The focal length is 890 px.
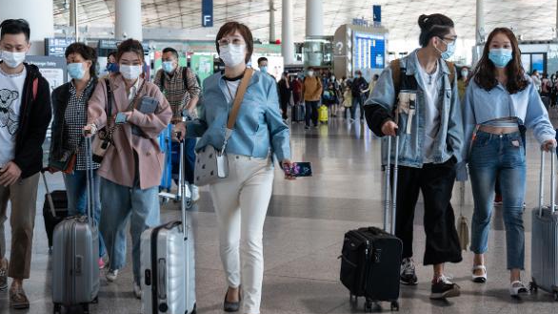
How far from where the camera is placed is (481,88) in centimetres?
597

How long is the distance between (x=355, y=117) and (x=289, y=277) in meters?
28.2

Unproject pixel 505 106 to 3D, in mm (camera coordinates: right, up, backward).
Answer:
(1505, 336, -5905)

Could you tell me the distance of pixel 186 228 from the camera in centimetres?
521

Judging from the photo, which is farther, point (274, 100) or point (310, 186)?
point (310, 186)

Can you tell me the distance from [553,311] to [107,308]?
108 inches

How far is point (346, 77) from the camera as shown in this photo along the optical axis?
41983 mm

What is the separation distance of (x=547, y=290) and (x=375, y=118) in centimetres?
155

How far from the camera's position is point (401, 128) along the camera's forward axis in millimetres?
5677

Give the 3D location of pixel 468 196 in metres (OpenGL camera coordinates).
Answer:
(2.30, -0.47, -10.75)

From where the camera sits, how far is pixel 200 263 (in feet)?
22.7

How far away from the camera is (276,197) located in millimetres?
10858

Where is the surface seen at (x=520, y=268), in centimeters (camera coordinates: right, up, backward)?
(157, -73, -579)

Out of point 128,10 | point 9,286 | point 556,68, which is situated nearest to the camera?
point 9,286

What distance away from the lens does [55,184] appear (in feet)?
40.4

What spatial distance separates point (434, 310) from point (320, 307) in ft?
2.29

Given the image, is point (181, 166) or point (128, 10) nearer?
point (181, 166)

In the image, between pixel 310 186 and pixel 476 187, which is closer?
pixel 476 187

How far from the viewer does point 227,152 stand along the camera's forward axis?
5092 millimetres

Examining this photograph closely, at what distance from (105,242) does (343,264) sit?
5.30 feet

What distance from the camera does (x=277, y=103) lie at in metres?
5.26

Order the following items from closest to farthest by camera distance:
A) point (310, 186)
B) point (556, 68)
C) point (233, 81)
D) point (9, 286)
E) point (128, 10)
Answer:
point (233, 81) < point (9, 286) < point (310, 186) < point (128, 10) < point (556, 68)

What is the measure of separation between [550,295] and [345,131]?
20.1m
